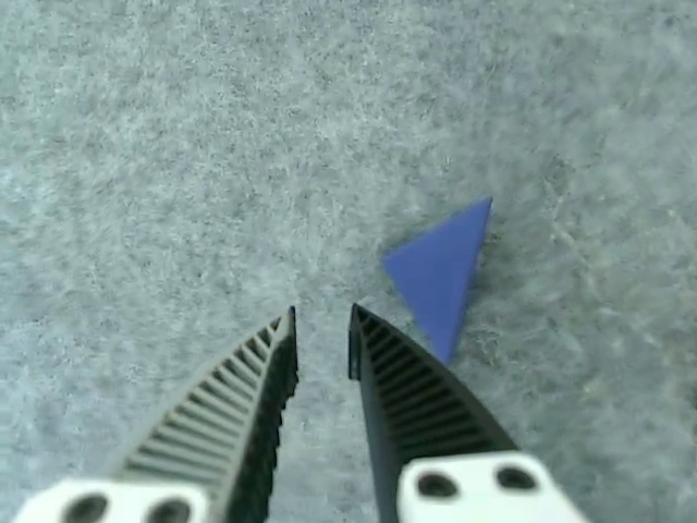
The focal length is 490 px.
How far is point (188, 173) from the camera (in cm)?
20.0
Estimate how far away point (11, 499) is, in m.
0.190
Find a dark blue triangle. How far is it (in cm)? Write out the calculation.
Location: (441, 271)
Edges: (384, 260), (472, 283)
Apparent size = √((472 − 384)² + (283 − 260)²) = 91 px
Actual size ≈ 3.4 cm
Depth = focal length × actual size ÷ apparent size = 490 × 3.4 ÷ 91 = 18.3 cm
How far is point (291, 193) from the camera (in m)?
0.199
